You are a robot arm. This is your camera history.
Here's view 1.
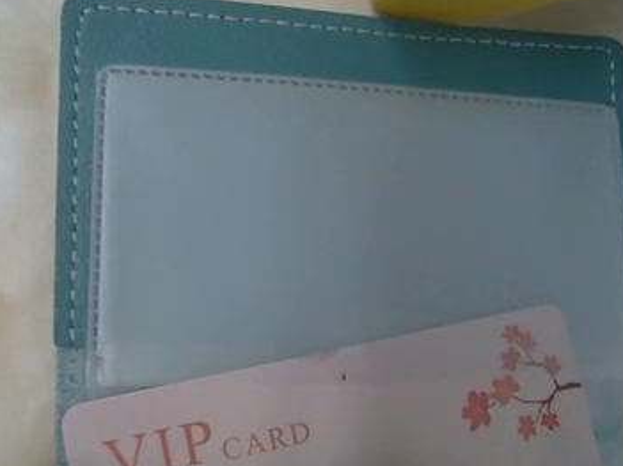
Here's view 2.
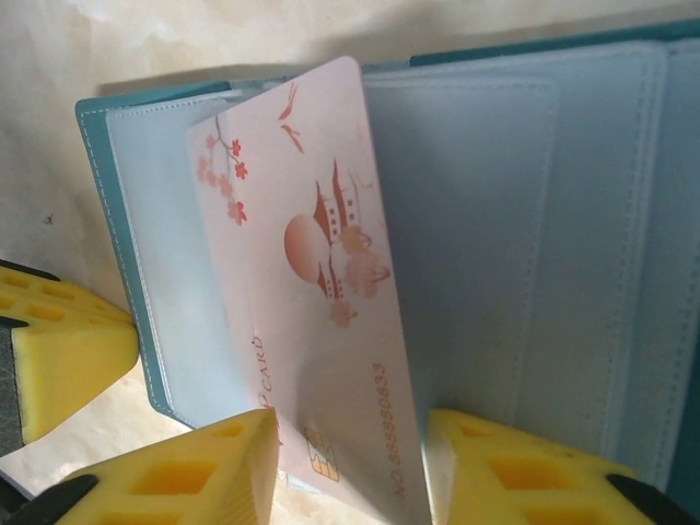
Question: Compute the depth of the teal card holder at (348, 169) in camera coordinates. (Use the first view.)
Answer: Maybe 13.1 centimeters.

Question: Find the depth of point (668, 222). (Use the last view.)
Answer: It's 6.8 centimeters away.

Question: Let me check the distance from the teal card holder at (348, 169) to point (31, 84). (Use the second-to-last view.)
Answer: Somewhere around 5.9 centimeters.

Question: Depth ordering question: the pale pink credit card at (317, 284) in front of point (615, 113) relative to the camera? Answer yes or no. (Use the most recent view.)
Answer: No.

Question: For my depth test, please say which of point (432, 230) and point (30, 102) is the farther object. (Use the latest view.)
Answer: The more distant is point (30, 102).

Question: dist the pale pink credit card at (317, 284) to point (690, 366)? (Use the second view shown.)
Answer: ~6.8 centimeters

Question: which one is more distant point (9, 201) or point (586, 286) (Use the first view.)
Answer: The farther one is point (586, 286).

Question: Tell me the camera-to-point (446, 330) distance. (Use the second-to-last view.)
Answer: Roughly 12.1 centimeters from the viewpoint.

